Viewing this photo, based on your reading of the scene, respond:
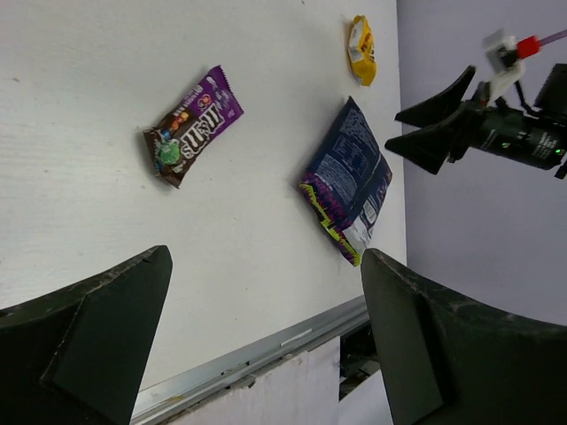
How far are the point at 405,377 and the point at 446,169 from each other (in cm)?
82.1

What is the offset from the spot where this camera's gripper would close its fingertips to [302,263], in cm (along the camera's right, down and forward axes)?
(4.3, 5.3, 36.3)

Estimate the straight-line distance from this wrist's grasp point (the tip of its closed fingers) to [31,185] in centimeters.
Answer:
21.0

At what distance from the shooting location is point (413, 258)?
0.876 meters

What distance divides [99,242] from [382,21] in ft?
2.438

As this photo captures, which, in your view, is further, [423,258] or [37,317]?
[423,258]

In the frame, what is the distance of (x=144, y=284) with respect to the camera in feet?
0.401

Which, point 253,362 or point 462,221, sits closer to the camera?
point 253,362

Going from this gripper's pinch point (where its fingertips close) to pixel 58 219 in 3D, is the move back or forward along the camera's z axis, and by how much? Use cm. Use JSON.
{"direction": "forward", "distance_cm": 12.0}

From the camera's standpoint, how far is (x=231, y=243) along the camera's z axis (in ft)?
1.338

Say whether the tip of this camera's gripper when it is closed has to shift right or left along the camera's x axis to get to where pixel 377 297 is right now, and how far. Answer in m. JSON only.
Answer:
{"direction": "right", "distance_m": 0.042}

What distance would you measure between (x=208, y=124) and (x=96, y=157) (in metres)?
0.118

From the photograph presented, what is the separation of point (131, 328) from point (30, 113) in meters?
0.228

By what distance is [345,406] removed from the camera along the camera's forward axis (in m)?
0.608

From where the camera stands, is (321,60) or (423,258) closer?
(321,60)

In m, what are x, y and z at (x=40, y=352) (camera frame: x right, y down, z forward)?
(-0.048, 0.028, 0.070)

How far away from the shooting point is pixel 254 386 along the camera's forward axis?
425 mm

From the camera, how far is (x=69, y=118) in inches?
10.88

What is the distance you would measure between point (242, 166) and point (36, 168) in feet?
0.711

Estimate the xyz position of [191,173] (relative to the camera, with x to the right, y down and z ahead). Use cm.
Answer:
(-8.9, -4.4, 36.6)

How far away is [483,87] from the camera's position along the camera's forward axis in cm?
43.5

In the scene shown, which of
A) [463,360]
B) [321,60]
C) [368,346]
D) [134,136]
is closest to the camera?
[463,360]

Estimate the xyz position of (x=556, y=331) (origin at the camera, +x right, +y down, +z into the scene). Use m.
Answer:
(0.038, 0.016, 0.046)

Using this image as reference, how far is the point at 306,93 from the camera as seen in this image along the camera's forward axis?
0.530 m

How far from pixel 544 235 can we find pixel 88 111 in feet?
2.725

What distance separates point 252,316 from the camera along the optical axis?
16.96 inches

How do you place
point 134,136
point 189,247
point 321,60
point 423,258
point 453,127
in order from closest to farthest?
point 134,136 → point 189,247 → point 453,127 → point 321,60 → point 423,258
